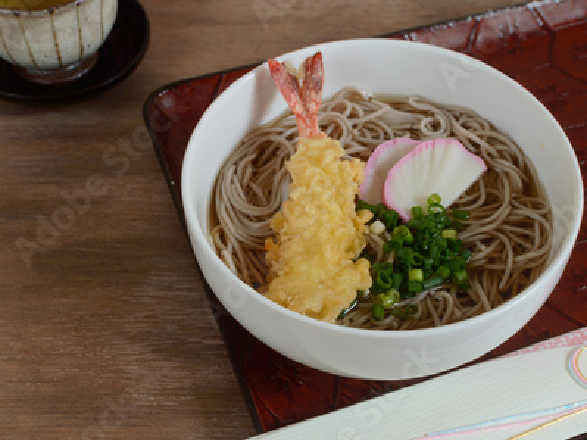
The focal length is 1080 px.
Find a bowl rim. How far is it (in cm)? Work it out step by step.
Position in the image: (384, 333)
Endpoints: (181, 177), (578, 224)
Size in the image = √((578 − 181)² + (224 − 177)²) = 400 px
Real size ≈ 16.5 cm
Depth = focal length × real size ÷ size in the image = 1080 × 16.5 ÷ 400 = 44.5 cm
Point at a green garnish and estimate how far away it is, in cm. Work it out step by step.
Position in the image: (417, 256)
Endpoints: (377, 320), (445, 208)
Size in the image = √((445 − 377)² + (320 − 208)²) = 131 px
Real size ≈ 5.9 cm
Depth = focal length × real size ÷ size in the image = 1080 × 5.9 ÷ 131 = 48.6 cm
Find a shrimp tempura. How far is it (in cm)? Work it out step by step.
Position in the image: (315, 212)
Endpoints: (309, 59), (327, 321)
Size in the image = √((327 − 309)² + (321 − 59)²) = 263 px
Real size ≈ 11.6 cm
Depth = focal length × real size ÷ size in the image = 1080 × 11.6 ÷ 263 = 47.6 cm
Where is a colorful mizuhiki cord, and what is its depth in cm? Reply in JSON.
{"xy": [553, 412], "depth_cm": 44.4}
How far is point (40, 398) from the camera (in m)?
0.470
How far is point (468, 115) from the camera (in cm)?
54.5
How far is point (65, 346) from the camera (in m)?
0.487
